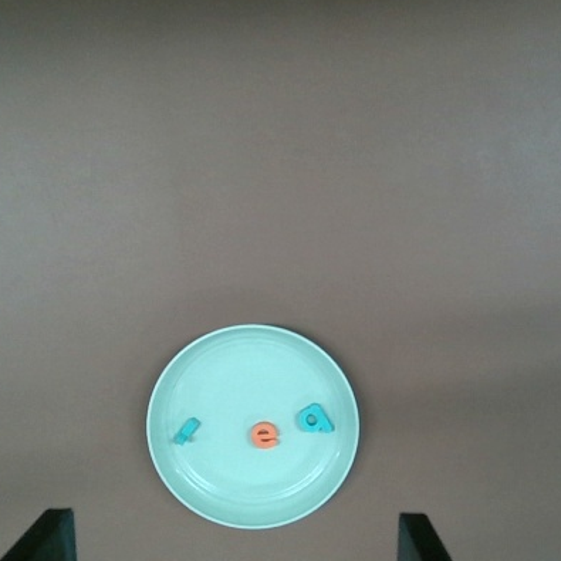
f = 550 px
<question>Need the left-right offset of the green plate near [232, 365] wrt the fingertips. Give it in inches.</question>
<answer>left 1.1</answer>
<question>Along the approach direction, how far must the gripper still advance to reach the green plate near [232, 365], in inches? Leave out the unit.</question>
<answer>14.2</answer>
